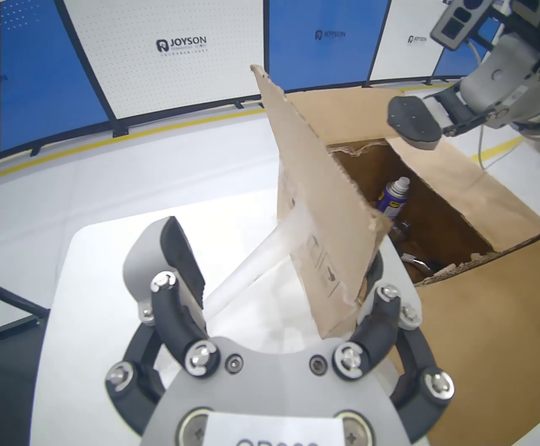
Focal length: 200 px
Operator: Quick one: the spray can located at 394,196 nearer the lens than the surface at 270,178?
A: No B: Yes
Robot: B
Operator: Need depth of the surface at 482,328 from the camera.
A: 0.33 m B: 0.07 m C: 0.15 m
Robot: C
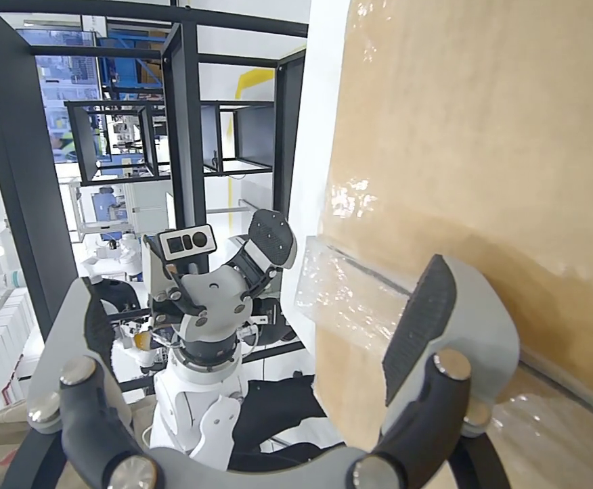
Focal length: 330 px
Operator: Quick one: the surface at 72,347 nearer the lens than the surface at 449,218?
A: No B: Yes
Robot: B
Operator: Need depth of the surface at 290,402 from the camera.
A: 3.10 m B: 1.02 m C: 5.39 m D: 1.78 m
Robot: B
